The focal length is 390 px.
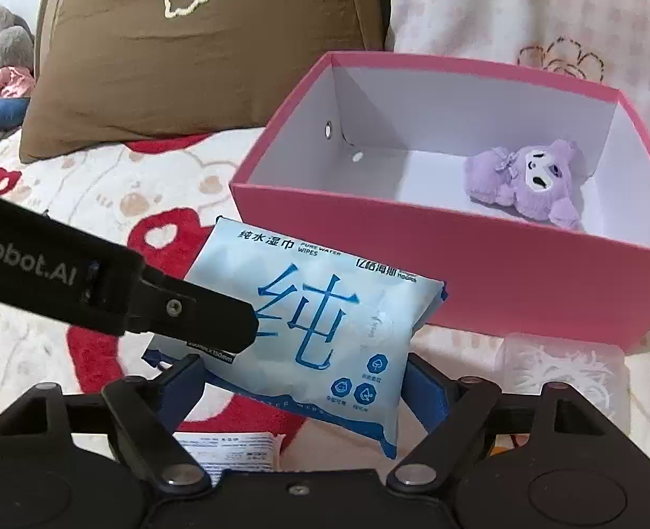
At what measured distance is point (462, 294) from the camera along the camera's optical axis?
0.23 metres

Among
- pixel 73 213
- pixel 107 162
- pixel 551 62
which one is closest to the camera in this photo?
pixel 551 62

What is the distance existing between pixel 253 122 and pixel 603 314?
41.6 centimetres

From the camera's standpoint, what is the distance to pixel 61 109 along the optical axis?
488 millimetres

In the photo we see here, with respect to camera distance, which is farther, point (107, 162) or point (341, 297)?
point (107, 162)

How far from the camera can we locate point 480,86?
31.3 cm

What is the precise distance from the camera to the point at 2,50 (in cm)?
73.2

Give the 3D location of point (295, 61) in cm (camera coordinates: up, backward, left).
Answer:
(22.5, -39.8, 3.0)

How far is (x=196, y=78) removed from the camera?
0.43 meters

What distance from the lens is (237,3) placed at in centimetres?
37.7

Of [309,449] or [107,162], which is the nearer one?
[309,449]

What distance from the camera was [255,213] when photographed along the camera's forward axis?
0.23 metres

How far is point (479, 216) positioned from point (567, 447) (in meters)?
0.14

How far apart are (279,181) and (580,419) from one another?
24.8 centimetres

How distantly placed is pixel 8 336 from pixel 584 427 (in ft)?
1.42

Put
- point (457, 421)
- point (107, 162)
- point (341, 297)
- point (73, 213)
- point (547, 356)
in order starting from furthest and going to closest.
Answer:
point (107, 162), point (73, 213), point (547, 356), point (341, 297), point (457, 421)

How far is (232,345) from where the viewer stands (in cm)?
12.6

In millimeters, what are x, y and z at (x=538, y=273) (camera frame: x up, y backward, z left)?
(-5, -192, -116)

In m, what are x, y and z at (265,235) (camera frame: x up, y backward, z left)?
(0.013, -0.173, 0.026)

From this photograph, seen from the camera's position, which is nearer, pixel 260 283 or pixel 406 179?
pixel 260 283

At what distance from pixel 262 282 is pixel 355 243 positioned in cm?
7.6

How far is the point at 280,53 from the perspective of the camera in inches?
15.60

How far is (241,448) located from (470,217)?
0.587 feet
